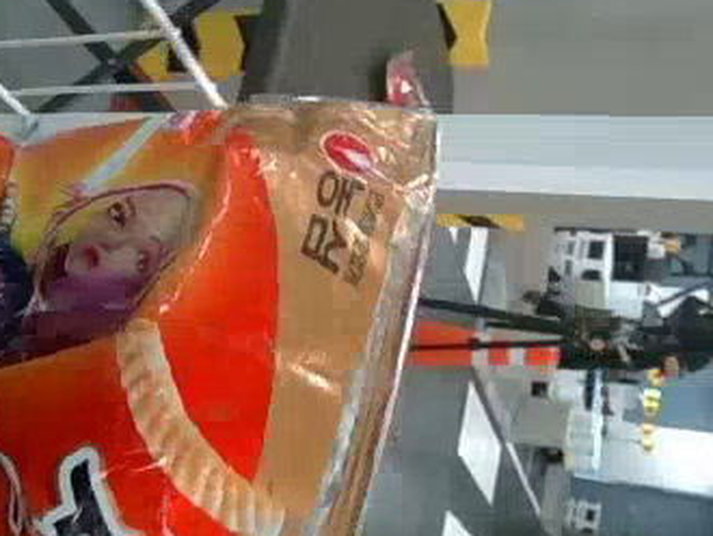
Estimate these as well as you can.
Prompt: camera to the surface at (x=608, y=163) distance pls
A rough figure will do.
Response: ~23 cm

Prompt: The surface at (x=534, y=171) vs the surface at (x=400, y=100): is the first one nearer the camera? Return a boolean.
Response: true

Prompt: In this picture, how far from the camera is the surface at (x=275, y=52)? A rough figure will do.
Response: ~96 cm

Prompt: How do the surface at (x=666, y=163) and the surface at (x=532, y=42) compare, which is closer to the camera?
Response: the surface at (x=666, y=163)

